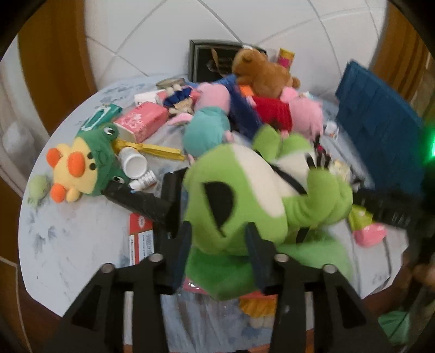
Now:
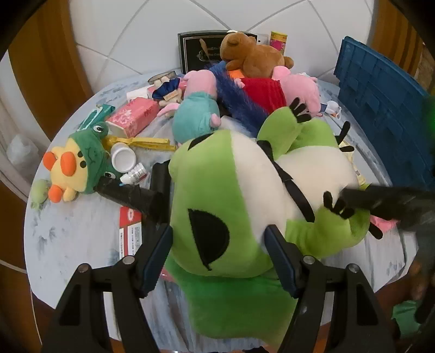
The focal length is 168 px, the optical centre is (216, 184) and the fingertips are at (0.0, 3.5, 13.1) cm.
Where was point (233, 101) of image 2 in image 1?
[244, 118]
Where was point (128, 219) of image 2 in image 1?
[139, 226]
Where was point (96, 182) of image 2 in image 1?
[104, 185]
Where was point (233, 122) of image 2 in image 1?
[241, 138]
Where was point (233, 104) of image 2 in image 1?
[244, 121]
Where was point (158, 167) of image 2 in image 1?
[169, 177]
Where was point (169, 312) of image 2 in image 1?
[179, 315]
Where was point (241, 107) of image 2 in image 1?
[251, 125]
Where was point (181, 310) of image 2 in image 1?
[191, 314]
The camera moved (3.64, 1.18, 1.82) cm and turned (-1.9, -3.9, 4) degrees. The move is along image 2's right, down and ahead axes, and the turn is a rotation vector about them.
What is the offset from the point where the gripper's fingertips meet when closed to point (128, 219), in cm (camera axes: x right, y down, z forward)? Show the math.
In image 1: (139, 226)
Lens distortion: too large to triangulate
Estimated depth ≈ 23.1 cm
Right of the camera ≈ -13.8 cm
Down from the camera ≈ 5.6 cm
From the fingertips = (right, down, depth) - fingertips = (-13.8, 5.6, 23.1) - (0.0, 3.5, 13.1) = (-13.8, 2.1, 10.0) cm
If I closed now, would that point be between the fingertips? no
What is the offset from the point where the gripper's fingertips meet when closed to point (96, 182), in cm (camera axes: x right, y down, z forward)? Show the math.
In image 1: (104, 185)
Lens distortion: too large to triangulate
Estimated depth ≈ 24.9 cm
Right of the camera ≈ -22.2 cm
Down from the camera ≈ -0.4 cm
From the fingertips = (right, down, depth) - fingertips = (-22.2, -0.4, 24.9) - (0.0, 3.5, 13.1) = (-22.2, -3.9, 11.8) cm
If I closed now, would that point be between the fingertips? no
